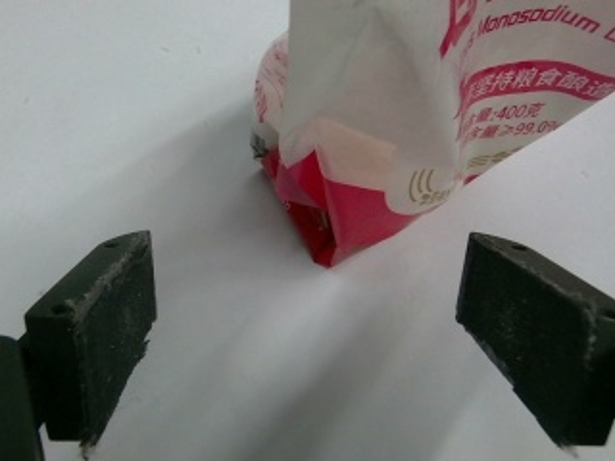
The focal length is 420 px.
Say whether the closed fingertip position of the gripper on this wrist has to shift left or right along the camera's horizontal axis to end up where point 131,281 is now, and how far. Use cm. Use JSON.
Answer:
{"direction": "left", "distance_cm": 3.6}

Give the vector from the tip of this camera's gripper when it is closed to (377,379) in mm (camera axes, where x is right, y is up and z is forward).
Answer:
(23, -41, 25)

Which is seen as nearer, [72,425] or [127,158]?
[72,425]

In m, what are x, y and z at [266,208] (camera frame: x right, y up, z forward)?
(-0.017, 0.009, 0.168)

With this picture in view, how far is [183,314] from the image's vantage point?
141mm

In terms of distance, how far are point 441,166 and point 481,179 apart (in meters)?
0.094

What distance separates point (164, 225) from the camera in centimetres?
15.6

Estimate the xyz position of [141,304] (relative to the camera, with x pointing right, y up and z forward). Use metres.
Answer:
(-0.036, -0.016, 0.088)

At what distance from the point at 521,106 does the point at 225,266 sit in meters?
0.107

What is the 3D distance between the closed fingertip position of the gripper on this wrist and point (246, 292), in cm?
4.3

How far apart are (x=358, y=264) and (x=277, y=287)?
32mm

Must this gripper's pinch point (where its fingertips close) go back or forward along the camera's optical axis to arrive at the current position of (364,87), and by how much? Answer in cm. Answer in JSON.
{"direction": "back", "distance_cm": 4.2}

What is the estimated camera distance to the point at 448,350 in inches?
5.80

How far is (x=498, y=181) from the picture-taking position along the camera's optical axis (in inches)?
7.54

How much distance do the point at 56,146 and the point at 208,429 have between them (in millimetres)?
135

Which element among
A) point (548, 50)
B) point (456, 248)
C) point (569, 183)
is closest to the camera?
point (548, 50)

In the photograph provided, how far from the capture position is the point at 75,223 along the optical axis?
0.503 ft

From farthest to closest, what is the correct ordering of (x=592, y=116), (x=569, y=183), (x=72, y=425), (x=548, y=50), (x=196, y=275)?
(x=592, y=116), (x=569, y=183), (x=196, y=275), (x=548, y=50), (x=72, y=425)

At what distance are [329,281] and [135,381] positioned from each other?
7.4cm

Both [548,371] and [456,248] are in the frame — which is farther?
[456,248]

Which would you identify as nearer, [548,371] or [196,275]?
[548,371]

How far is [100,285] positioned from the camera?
0.072 metres

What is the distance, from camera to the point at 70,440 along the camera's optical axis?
0.218 ft

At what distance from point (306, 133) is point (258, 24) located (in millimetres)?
189

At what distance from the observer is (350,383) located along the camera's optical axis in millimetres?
137

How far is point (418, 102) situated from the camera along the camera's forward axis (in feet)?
0.262

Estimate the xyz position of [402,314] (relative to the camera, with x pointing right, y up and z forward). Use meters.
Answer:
(0.033, -0.030, 0.152)
